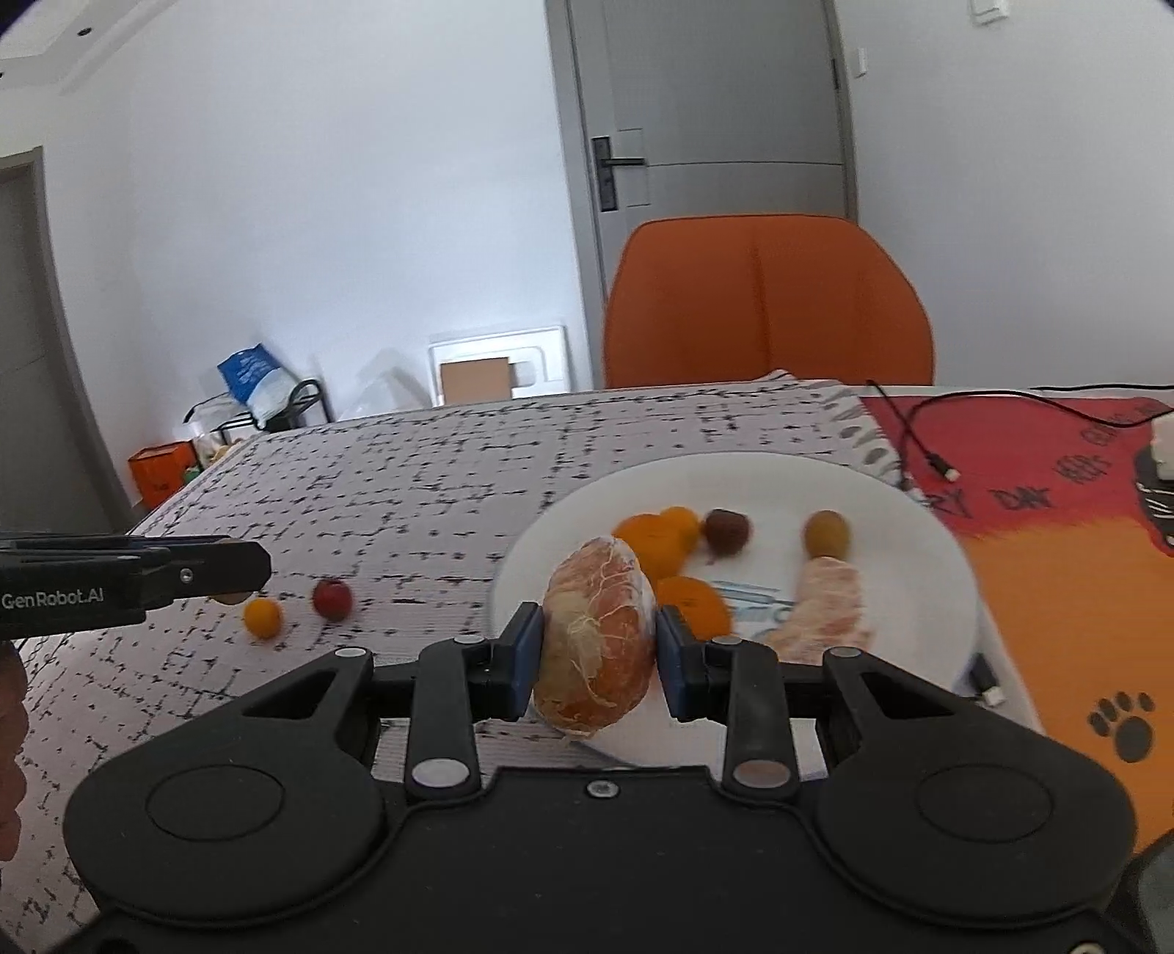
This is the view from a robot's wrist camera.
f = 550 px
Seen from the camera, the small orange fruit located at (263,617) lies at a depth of 260 mm.
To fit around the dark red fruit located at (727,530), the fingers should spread 25 mm.
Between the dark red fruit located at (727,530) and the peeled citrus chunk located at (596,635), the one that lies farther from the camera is the dark red fruit.
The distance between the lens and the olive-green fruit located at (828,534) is 254 mm.
